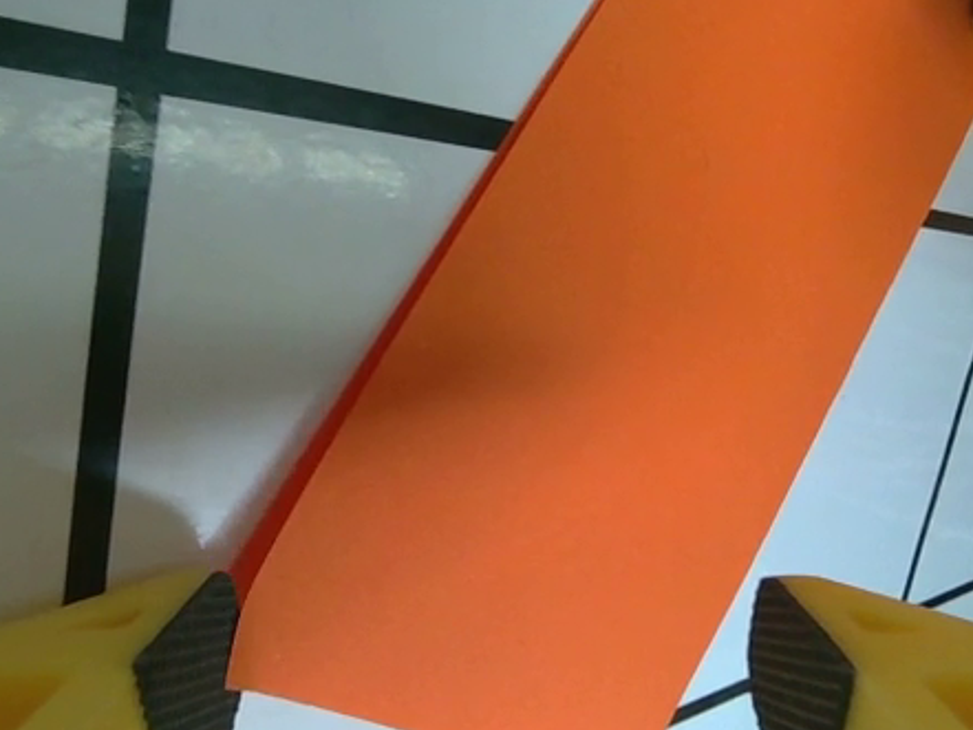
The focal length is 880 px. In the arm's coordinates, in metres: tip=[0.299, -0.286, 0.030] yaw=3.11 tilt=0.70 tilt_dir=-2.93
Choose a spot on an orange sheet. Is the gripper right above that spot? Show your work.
Orange sheet: at (510, 556)
Where the gripper would land: (387, 529)
Offset right in the image ≈ 0.019 m
Offset up in the image ≈ -0.011 m
Image right, in the arm's axes = (cos(yaw), sin(yaw)) = (cos(3.11), sin(3.11)) = (-1.000, 0.032)
Image up, in the arm's axes = (-sin(yaw), cos(yaw)) = (-0.032, -1.000)
Move = offset right × image right + offset up × image up = 0.019 × (-1.000, 0.032) + (-0.011) × (-0.032, -1.000) = (-0.019, 0.012) m
New position = tip + move = (0.299, -0.286) + (-0.019, 0.012) = (0.280, -0.274) m
Distance to move = √((-0.019)² + 0.012²) = 0.022 m
Lined up (within 0.02 m)? 0.022 ≥ 0.02, so no
